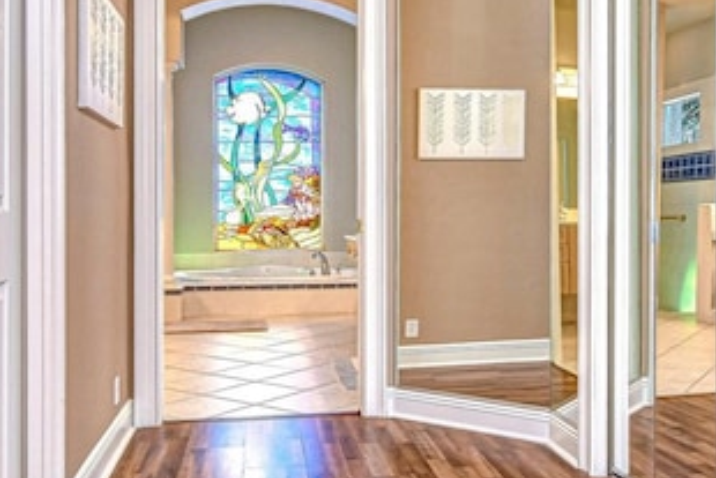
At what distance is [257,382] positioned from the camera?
4.25m

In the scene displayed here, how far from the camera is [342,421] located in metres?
3.49

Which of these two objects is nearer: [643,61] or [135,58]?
[643,61]

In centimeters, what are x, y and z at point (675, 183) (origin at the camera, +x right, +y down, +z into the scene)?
(105, -19, 241)

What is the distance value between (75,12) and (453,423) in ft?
7.60

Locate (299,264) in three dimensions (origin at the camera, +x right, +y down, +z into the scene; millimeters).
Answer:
(-676, 279, 8601)

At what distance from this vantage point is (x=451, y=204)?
3454 mm

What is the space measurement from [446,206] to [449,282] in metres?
0.36

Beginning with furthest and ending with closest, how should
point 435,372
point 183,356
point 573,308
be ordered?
point 183,356, point 435,372, point 573,308

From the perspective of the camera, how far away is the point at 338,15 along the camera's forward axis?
790 cm

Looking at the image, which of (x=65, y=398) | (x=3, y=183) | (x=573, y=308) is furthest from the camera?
(x=573, y=308)

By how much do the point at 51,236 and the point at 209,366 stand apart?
274 cm

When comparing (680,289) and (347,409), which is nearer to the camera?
(680,289)

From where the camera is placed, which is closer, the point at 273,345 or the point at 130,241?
the point at 130,241

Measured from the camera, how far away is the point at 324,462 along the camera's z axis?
115 inches

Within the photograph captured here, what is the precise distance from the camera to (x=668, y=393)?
2489 mm

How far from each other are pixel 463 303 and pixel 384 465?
86cm

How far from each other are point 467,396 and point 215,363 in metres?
1.95

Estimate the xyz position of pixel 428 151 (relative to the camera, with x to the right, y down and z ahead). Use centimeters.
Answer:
(34, -42, 347)

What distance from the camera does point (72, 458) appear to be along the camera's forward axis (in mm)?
2331

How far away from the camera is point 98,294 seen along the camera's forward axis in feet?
8.83

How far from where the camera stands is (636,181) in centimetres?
261

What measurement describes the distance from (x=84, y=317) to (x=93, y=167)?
1.73ft
